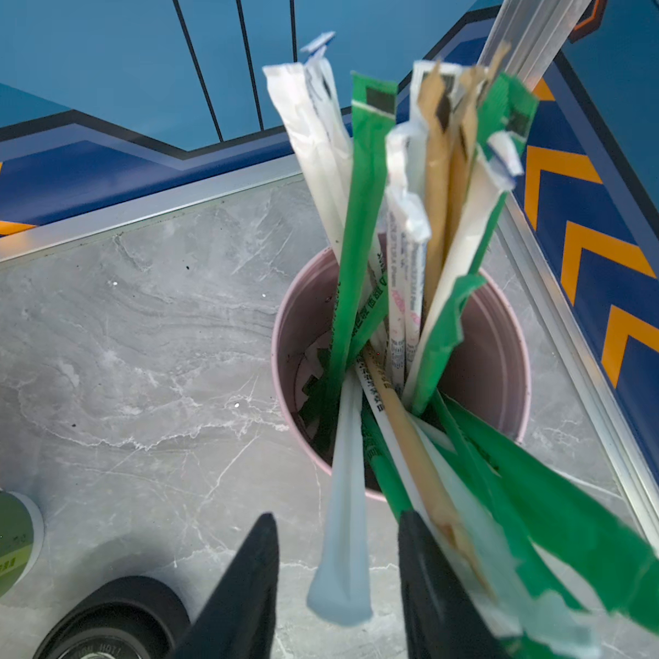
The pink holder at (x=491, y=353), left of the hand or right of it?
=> Right.
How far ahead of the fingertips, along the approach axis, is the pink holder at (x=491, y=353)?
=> 8.5 cm.
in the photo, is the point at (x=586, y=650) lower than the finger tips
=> Yes.
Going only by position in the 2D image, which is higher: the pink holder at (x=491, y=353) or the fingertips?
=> The pink holder at (x=491, y=353).
